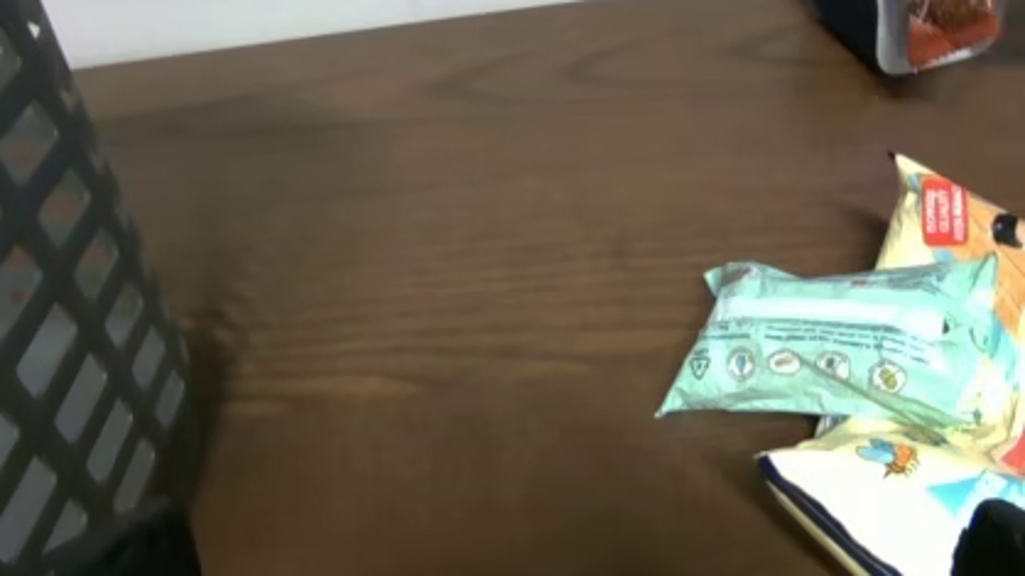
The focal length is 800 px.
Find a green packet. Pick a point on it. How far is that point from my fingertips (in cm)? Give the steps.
Where the fingertips would meet: pixel (562, 545), depth ≈ 9.5 cm
Green packet: pixel (866, 344), depth ≈ 28.4 cm
Ahead = object depth − fingertip depth = 28.4 − 9.5 = 18.9 cm
Right of the fingertips ≈ 10.7 cm
Down from the fingertips ≈ -0.5 cm
Straight-line distance = √(ahead² + right² + down²) = √(18.9² + 10.7² + (-0.5)²) = 21.7 cm
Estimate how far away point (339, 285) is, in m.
0.401
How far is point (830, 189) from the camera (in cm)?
42.1
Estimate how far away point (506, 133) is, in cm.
48.3
